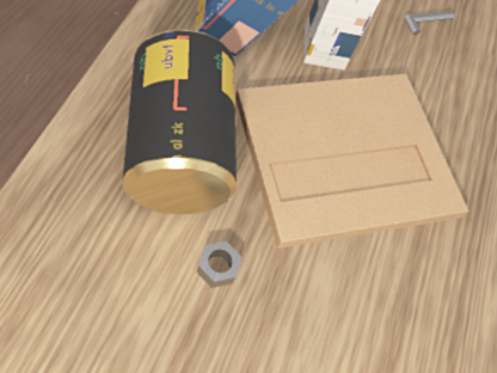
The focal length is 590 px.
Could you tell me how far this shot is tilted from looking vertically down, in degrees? 30
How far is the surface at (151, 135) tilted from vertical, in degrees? 55
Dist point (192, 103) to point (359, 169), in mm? 149
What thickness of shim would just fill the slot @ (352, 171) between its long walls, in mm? 32
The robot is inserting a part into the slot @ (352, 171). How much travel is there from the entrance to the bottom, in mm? 4
